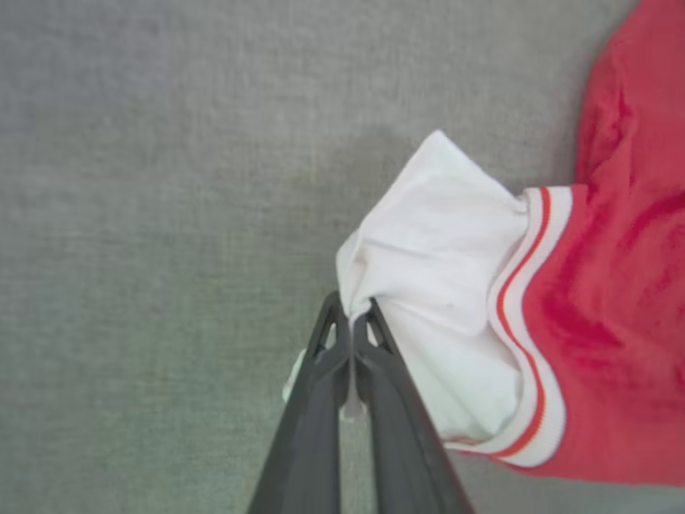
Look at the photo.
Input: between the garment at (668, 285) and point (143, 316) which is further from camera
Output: The garment at (668, 285)
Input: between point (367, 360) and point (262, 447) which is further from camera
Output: Point (262, 447)
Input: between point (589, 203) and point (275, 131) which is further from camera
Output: Point (589, 203)
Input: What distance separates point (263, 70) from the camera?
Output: 12.0 centimetres
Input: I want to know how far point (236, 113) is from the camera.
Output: 11.7 centimetres
